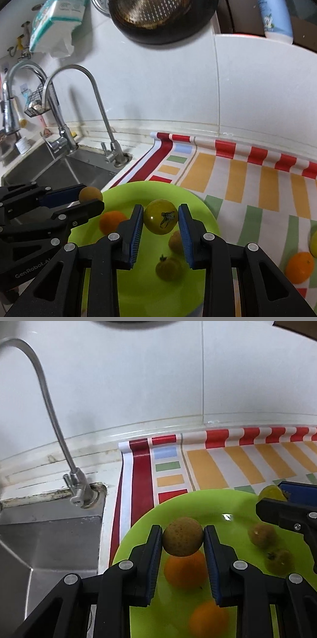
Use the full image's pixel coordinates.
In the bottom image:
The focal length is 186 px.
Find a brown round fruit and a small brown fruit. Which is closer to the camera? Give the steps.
Brown round fruit: at (183, 540), depth ≈ 11.0 cm
Small brown fruit: at (259, 535), depth ≈ 17.7 cm
Comparison: 11.0 < 17.7
Closer to the camera: brown round fruit
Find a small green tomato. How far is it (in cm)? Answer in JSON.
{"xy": [278, 560], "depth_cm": 15.1}
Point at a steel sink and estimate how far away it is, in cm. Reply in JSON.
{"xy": [33, 549], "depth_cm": 21.0}
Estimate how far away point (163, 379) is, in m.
0.267
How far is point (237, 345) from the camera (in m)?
0.239
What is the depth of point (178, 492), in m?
0.265
